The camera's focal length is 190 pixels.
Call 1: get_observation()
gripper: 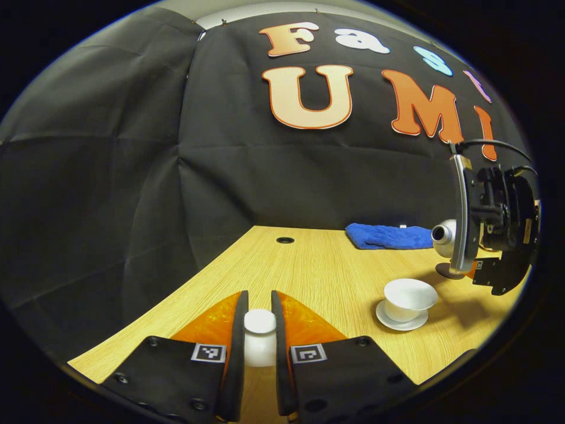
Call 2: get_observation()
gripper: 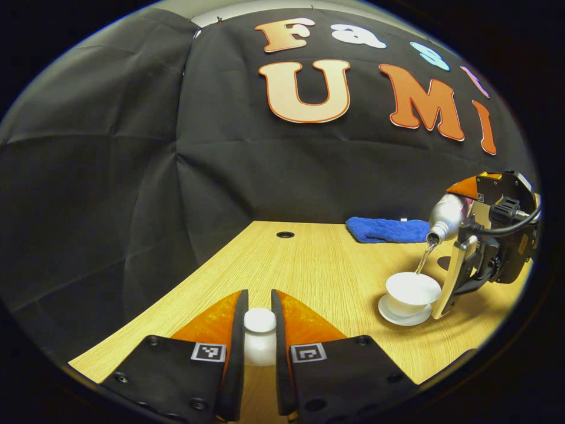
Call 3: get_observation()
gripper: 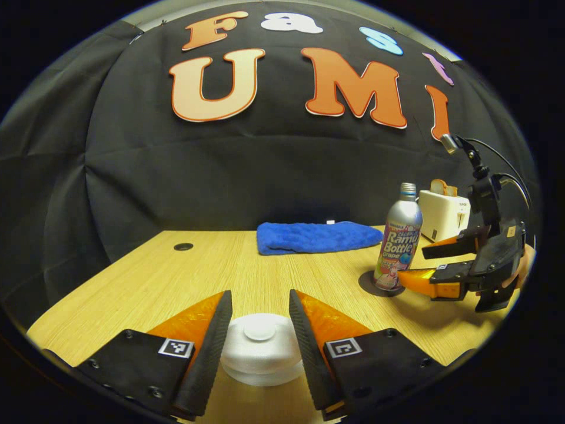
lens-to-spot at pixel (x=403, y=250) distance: 24.9 cm.
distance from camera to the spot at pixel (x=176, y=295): 25.6 cm.
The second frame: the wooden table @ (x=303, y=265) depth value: 39.5 cm.
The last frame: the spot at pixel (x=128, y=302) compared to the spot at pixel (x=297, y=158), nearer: The spot at pixel (x=128, y=302).
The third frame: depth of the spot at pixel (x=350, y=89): 44.3 cm.
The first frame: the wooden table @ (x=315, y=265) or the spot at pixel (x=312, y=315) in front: The spot at pixel (x=312, y=315).
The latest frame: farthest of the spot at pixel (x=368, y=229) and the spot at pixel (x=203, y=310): The spot at pixel (x=368, y=229).
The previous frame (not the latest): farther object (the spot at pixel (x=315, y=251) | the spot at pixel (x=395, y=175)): The spot at pixel (x=395, y=175).
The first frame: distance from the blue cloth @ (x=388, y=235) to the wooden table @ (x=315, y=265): 31.0 cm.
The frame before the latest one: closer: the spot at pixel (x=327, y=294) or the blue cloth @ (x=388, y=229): The spot at pixel (x=327, y=294).
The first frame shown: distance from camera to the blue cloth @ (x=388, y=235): 54.8 cm.
